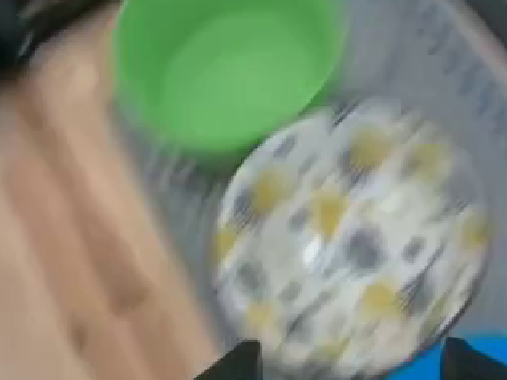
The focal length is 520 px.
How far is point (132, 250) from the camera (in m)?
0.45
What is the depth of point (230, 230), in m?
0.24
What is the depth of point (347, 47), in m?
0.45
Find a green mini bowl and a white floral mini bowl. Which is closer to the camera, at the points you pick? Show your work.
Green mini bowl: pixel (228, 42), depth ≈ 30.9 cm
White floral mini bowl: pixel (350, 239), depth ≈ 26.4 cm
Comparison: 26.4 < 30.9
Answer: white floral mini bowl
